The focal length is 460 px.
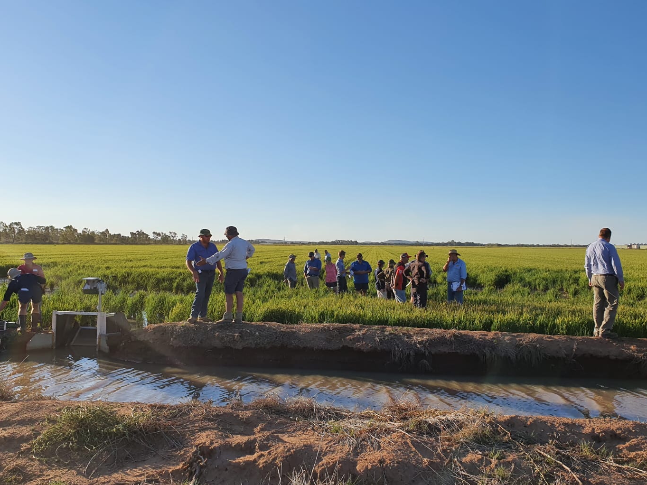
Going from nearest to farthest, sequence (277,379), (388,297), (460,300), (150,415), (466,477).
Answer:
1. (466,477)
2. (150,415)
3. (277,379)
4. (460,300)
5. (388,297)

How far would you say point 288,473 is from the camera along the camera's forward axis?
3426 mm

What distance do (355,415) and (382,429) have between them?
0.57 meters

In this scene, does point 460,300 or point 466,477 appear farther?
point 460,300

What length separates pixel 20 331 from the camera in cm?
883

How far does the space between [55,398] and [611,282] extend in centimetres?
859

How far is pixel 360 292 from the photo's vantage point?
1350cm

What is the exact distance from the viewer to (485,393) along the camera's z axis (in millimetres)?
6696

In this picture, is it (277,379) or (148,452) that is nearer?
(148,452)

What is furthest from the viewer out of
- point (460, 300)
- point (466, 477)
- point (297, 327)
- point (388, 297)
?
point (388, 297)

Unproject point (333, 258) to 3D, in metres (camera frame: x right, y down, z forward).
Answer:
(1.08, 1.65, 47.27)

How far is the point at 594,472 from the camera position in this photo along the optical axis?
11.5 feet

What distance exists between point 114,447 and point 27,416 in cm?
116

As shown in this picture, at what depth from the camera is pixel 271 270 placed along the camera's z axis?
22929mm

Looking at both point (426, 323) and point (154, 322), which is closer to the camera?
point (426, 323)

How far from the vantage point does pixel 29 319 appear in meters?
9.70

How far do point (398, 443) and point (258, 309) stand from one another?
6489 millimetres

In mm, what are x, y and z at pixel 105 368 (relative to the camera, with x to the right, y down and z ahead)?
(-3638, 2103, 7751)

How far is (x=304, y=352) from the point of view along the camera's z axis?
818cm

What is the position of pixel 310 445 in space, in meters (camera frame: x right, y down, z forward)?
(-0.10, 1.62, 3.70)

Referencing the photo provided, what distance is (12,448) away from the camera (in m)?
3.77

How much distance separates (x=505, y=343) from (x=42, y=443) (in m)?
6.71

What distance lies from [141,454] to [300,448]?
4.19ft
